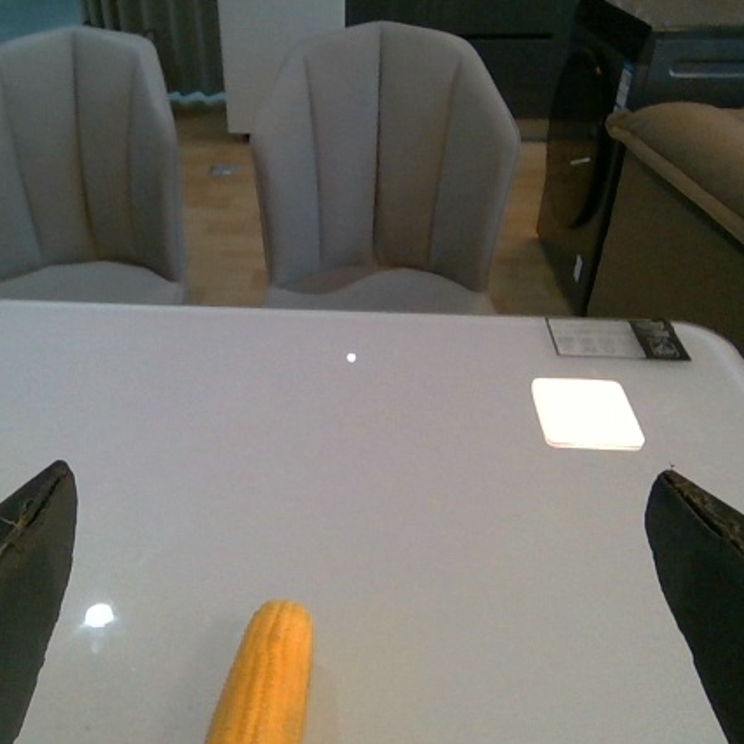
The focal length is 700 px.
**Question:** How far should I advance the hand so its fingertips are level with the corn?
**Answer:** 13.9 cm along the approach axis.

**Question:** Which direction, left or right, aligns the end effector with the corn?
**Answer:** Confirmed: left.

